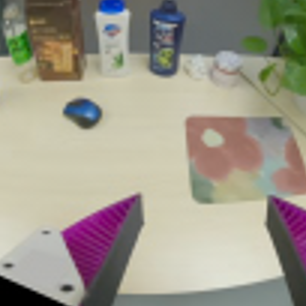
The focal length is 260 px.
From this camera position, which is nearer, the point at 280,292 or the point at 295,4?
the point at 295,4

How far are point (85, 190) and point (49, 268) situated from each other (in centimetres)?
40.7

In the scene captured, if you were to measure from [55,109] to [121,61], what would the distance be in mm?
197

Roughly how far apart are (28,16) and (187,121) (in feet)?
1.416

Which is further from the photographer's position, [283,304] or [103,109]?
[283,304]

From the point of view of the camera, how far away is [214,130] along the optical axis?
1.842ft

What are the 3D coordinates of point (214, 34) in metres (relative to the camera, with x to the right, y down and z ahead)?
(0.184, -0.365, 0.738)

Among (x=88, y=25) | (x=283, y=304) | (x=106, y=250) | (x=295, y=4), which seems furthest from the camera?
(x=283, y=304)

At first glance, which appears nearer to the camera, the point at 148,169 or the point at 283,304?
the point at 148,169

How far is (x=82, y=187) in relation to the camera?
1.598 ft

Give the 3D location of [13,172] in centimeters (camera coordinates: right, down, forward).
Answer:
(-29.7, 5.5, 49.6)

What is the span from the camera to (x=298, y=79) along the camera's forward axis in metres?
0.408

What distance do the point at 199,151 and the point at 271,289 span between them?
104.2cm

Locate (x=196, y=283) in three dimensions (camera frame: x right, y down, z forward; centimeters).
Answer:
(6.0, 22.2, 39.7)

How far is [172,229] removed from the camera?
17.69 inches

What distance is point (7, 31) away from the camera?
0.499m

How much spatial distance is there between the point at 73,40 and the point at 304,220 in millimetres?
568

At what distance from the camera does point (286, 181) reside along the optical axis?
49.2cm

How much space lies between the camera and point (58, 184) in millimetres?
488

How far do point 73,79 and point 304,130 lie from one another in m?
0.595

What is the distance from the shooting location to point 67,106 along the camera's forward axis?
0.559m

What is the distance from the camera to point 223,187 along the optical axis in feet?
1.604

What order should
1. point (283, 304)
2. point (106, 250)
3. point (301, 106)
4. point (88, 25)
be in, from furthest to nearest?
point (283, 304), point (88, 25), point (301, 106), point (106, 250)
